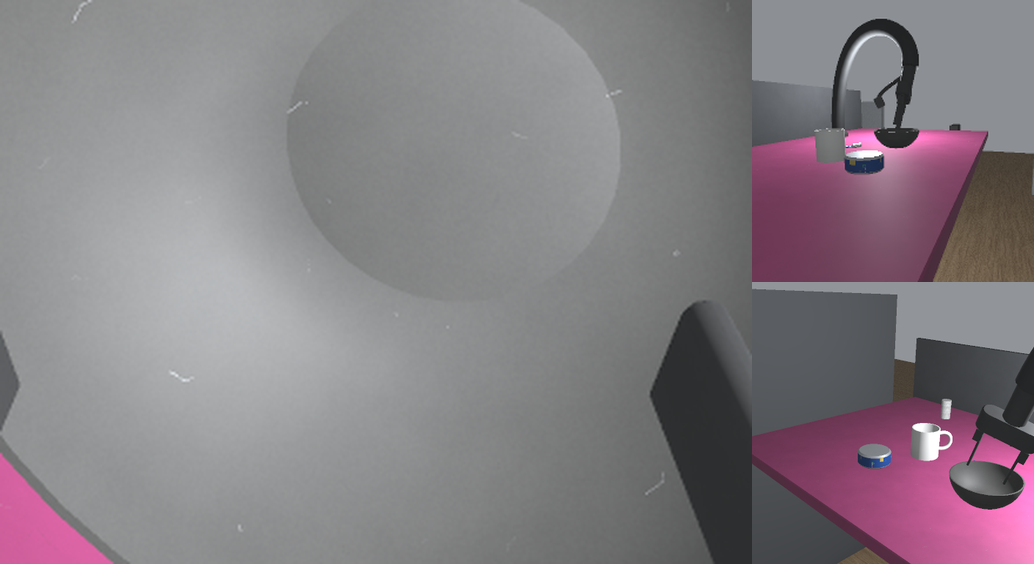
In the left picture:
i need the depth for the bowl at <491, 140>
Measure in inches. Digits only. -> 5.5
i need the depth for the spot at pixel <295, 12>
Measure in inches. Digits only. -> 5.4
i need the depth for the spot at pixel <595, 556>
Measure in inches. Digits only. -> 5.5
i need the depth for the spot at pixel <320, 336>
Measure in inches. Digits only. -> 6.5
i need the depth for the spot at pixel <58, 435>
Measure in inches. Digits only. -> 5.5
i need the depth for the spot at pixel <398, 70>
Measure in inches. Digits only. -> 5.4
